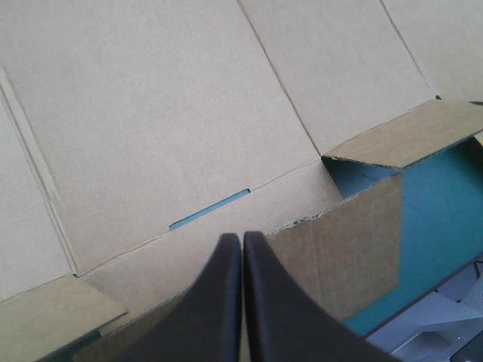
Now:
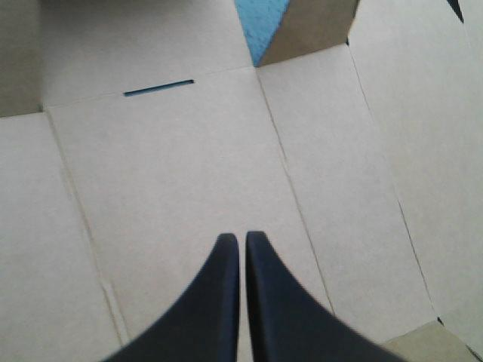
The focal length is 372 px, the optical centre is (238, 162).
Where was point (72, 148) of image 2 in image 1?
out of view
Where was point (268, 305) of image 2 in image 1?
on the gripper
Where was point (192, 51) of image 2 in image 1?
out of view
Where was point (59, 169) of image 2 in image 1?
out of view
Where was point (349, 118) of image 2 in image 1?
out of view
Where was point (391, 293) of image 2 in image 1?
[369, 79]
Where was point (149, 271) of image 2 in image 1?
[51, 53]
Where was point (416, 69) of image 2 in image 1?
out of view
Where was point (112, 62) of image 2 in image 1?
out of view
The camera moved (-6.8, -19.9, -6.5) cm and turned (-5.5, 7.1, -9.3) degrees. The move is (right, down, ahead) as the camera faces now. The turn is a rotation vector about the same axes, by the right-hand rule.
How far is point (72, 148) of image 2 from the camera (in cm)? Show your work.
Match in image 1: out of view, so can't triangulate
Depth ~ 28.3 cm
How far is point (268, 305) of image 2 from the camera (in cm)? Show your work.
Match in image 1: it moves with the camera, so can't triangulate
Depth ~ 7.6 cm
